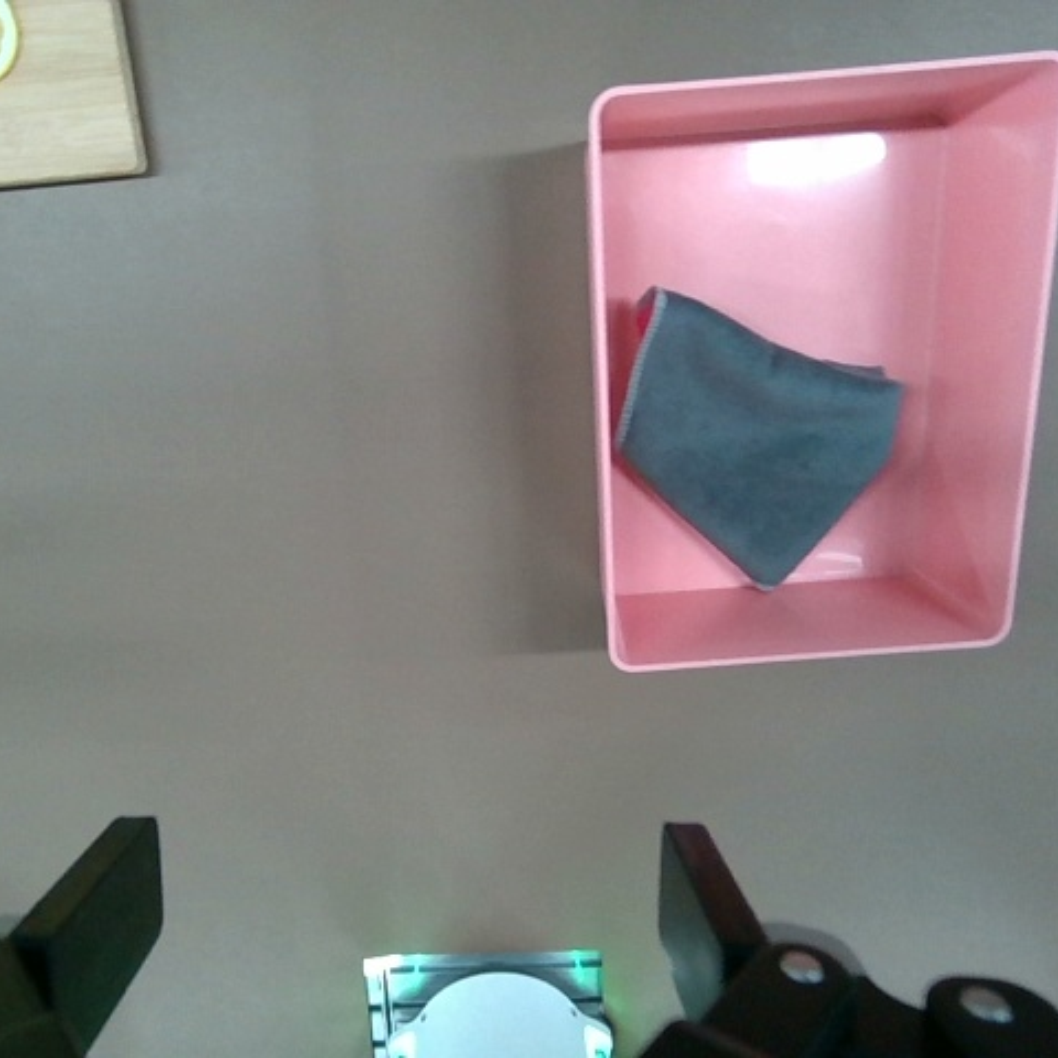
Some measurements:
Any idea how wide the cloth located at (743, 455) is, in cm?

16.6 cm

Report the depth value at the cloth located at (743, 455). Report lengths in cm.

55.8 cm

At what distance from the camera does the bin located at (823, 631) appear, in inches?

21.0 in

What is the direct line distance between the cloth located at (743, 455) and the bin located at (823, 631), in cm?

12.3 cm

